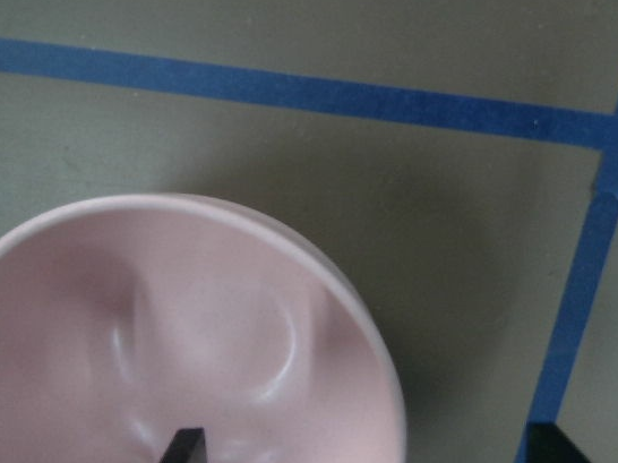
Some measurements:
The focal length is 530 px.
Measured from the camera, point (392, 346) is 7.2 in away.
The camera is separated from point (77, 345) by 6.7 in.
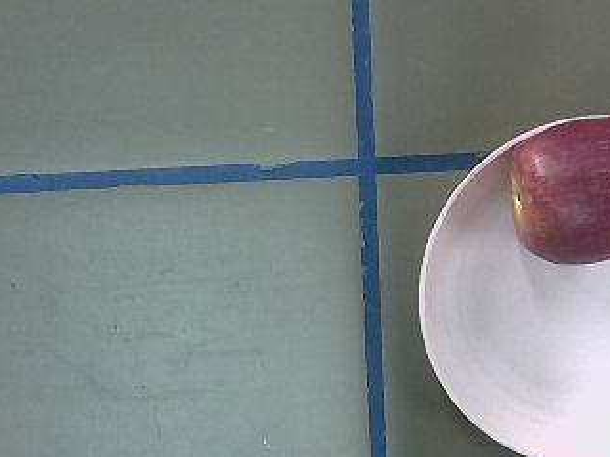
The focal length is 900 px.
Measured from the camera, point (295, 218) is 20.4 in away.
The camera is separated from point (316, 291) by 20.5 in.
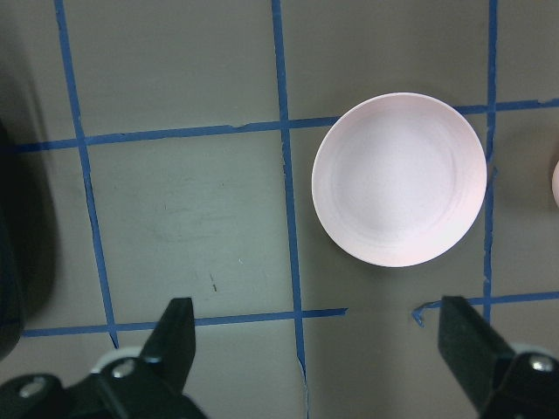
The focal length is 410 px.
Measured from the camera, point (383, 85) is 18.4 in away.
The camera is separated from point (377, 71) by 18.3 in.
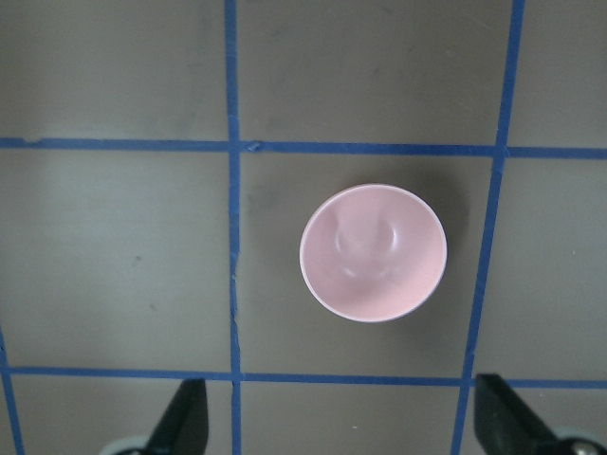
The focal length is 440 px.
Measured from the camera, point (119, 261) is 16.7 in away.
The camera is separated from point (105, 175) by 15.8 in.
